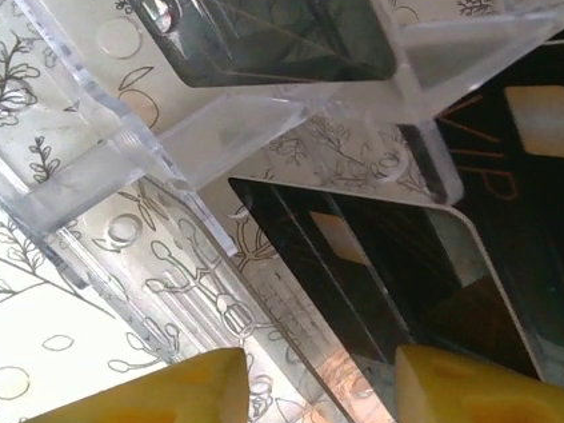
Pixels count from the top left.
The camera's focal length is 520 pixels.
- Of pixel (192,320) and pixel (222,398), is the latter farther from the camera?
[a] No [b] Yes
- [a]
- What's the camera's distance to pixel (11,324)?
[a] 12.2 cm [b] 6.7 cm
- [a]
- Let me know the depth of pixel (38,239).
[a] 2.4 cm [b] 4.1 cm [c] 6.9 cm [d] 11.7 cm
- [d]
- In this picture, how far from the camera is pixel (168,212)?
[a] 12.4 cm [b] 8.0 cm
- [a]
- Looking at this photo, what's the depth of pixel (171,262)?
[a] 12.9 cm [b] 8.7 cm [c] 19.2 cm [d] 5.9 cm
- [a]
